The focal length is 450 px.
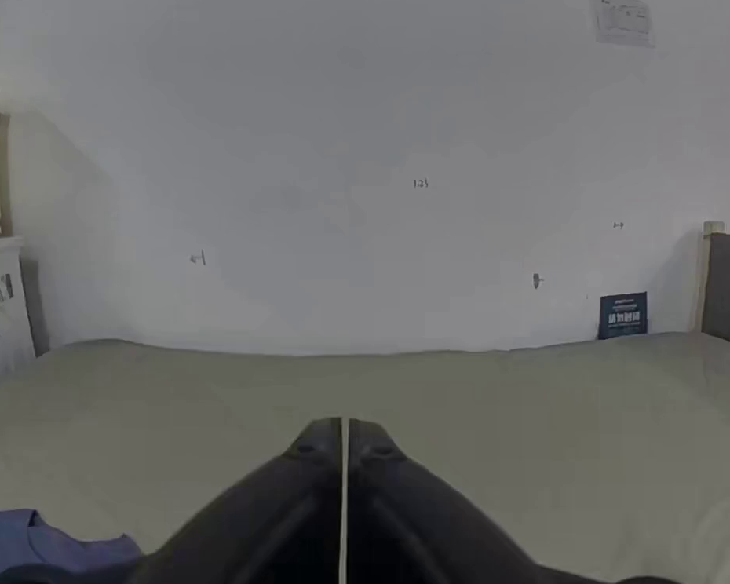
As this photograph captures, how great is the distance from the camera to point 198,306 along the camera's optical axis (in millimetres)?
1247

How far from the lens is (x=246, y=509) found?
0.249 ft

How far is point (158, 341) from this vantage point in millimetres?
1275

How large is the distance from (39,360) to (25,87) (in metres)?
0.895

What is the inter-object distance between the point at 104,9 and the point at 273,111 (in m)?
0.679

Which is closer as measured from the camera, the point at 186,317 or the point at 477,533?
the point at 477,533

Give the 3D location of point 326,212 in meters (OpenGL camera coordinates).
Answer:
(-0.103, 0.214, -1.183)

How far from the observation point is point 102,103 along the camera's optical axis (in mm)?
1104

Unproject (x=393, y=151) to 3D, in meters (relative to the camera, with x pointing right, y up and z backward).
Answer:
(0.078, 0.374, -1.145)

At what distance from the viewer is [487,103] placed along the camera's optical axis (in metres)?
1.112

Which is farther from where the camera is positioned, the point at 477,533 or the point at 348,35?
the point at 348,35

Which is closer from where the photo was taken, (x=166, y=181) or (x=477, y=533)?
(x=477, y=533)

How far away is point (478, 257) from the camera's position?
3.974 feet

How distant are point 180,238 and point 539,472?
107.2 centimetres

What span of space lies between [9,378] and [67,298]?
1.383 ft

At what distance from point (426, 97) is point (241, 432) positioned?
934mm

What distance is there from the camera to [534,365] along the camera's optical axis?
1.086 meters

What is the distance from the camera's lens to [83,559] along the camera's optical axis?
16.91 inches

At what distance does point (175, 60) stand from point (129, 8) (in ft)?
0.838

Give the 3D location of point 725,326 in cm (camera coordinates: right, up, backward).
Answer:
(104.8, -13.3, -102.7)

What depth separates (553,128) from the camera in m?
1.126
